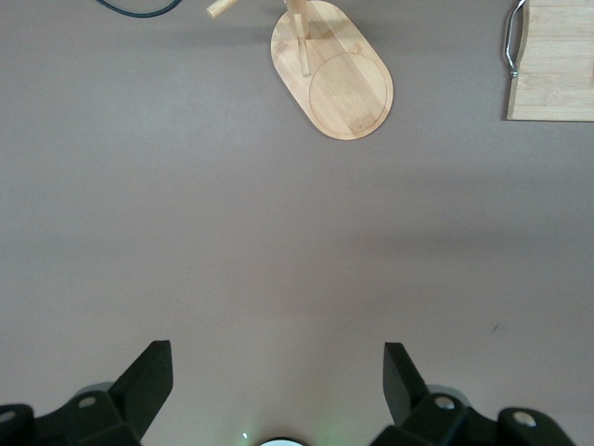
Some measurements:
<question>How much farther than the point at (516, 182) is the point at (25, 334) from the camera? Give it in cm. Use a full sentence.</question>
<answer>The point at (25, 334) sits deeper in the scene than the point at (516, 182), by 9.9 cm.</answer>
<question>How much farther than the point at (431, 30) is the point at (114, 245) from the camera? Give it in cm. Use a full sentence.</question>
<answer>The point at (114, 245) sits deeper in the scene than the point at (431, 30), by 9.8 cm.</answer>
<question>What's the camera's distance to the point at (324, 236)? Give it in cm. Use a full sentence.</question>
<answer>The point at (324, 236) sits 61.8 cm from the camera.</answer>
<question>Now find how far the point at (22, 102) is from the point at (516, 182). Give it in cm. Use a full sentence.</question>
<answer>The real-world distance between the point at (516, 182) and the point at (22, 102) is approximately 82.1 cm.</answer>
<question>Report the depth value at the point at (541, 350). Give it in cm. Use a full sentence.</question>
<answer>The point at (541, 350) lies at roughly 65.1 cm from the camera.</answer>
<question>Estimate the camera's range to the point at (22, 102). Give it in cm. Use a full sentence.</question>
<answer>The estimated depth of the point at (22, 102) from the camera is 58.6 cm.</answer>
<question>Estimate the distance that separates the point at (431, 30) and the point at (114, 245). Give it in cm. Use a full sentence.</question>
<answer>The vector from the point at (431, 30) to the point at (114, 245) has a length of 63.0 cm.</answer>
<question>Could you tell me how far apart the point at (541, 350) and the point at (25, 334) really are? Give it in cm. Use a full sentence.</question>
<answer>A straight line from the point at (541, 350) to the point at (25, 334) would be 96.9 cm long.</answer>
